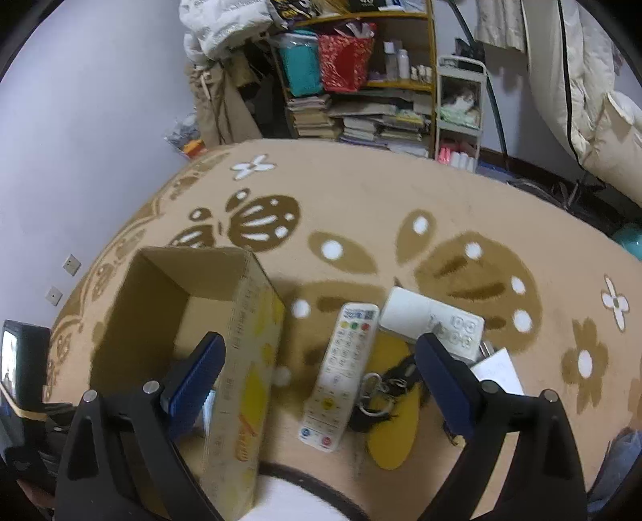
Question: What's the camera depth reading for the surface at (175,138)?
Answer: 993 mm

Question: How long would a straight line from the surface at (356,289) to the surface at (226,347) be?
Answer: 160 mm

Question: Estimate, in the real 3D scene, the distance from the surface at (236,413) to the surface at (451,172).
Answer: 450 mm

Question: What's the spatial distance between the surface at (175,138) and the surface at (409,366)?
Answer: 1367 mm

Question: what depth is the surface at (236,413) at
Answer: 152 mm

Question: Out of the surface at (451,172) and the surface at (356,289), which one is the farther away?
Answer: the surface at (451,172)

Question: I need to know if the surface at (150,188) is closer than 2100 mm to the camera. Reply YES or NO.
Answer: YES

